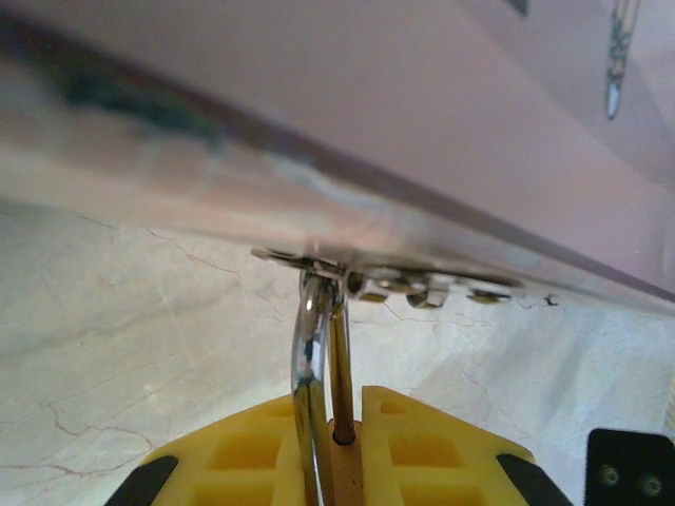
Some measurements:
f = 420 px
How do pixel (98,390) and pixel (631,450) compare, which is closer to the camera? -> Pixel (98,390) is in front.
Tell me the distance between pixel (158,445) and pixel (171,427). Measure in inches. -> Estimated: 0.2 inches.
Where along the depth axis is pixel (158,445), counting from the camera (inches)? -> Close to 4.2 inches.
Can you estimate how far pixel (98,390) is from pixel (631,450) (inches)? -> It's about 8.4 inches.
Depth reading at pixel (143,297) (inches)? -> 4.0 inches.
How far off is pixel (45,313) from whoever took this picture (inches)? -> That's 3.5 inches.
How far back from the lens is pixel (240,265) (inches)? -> Somewhere near 4.6 inches.
